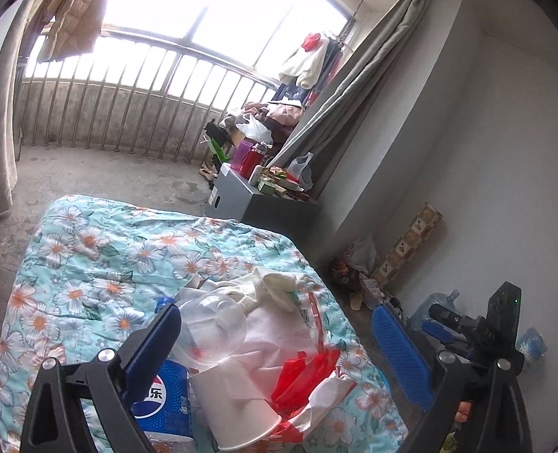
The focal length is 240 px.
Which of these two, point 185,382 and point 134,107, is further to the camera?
point 134,107

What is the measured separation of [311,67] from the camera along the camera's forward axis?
5.019ft

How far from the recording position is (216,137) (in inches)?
62.70

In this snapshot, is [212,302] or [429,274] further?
[429,274]

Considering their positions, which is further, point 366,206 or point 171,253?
point 366,206

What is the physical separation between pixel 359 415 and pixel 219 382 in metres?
0.24

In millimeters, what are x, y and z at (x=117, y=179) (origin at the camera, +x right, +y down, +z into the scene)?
(-1094, -338, 1316)

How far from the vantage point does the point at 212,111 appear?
6.279 ft

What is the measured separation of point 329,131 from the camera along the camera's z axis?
1390 millimetres

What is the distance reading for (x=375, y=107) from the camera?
1268 mm

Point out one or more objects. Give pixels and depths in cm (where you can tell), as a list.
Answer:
- blue Pepsi bottle (162,398): 14.2 cm
- crumpled red-and-white wrapper (304,383): 20.6 cm
- clear plastic cup (216,329)
- floral quilt (93,260): 27.0 cm
- white paper cup (235,410): 15.7 cm

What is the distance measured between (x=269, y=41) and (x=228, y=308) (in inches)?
96.79

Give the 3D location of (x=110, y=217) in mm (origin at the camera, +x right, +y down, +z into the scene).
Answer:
(-304, -23, 349)

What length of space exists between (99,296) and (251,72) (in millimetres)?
2195

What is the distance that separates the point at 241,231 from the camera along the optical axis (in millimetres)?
519

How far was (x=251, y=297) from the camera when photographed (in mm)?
293

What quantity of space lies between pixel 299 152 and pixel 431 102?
3.160 feet

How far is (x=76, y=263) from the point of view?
248 mm
